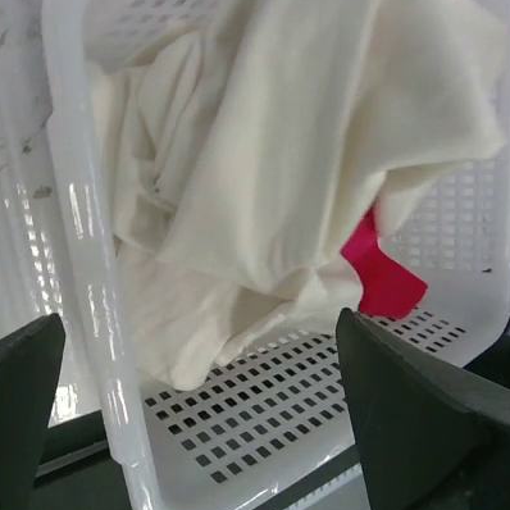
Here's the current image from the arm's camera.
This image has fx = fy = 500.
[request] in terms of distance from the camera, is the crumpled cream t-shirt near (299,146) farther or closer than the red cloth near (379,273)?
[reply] Closer.
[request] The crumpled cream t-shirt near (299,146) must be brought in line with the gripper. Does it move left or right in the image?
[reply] Left.
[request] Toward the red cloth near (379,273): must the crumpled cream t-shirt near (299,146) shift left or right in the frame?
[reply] Right.
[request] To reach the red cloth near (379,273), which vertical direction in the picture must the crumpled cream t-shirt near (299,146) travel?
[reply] Down.
